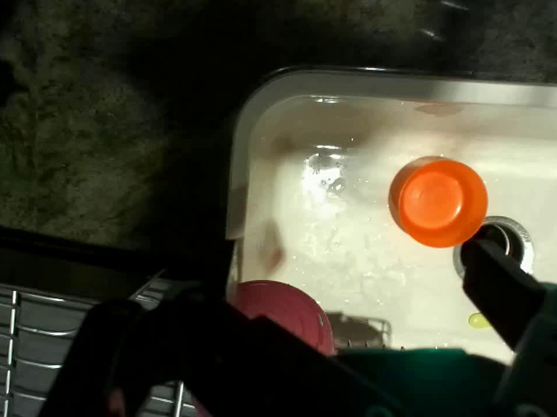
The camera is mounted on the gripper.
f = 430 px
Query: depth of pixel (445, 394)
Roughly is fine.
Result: about 85 millimetres
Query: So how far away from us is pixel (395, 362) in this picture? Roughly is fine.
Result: about 93 millimetres
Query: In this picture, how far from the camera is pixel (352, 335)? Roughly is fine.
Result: about 649 millimetres
